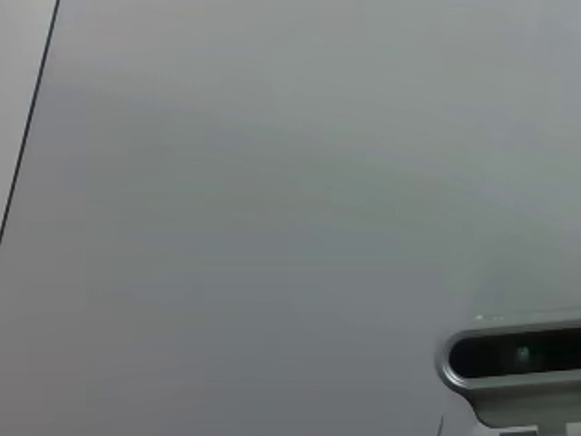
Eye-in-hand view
I'd like the distance from the camera to the point at x=302, y=306. Use millimetres. Roughly is fine.
871 millimeters.
Estimate how far from the lens the point at x=69, y=245 is. Use millimetres. Roughly is fine.
898 millimeters.
what depth is the point at x=138, y=401 at
Use millimetres. Roughly is fine.
885 millimeters.
How far from the camera would you say the point at x=494, y=92 is in millimetres? Roughly is fine.
857 millimeters.
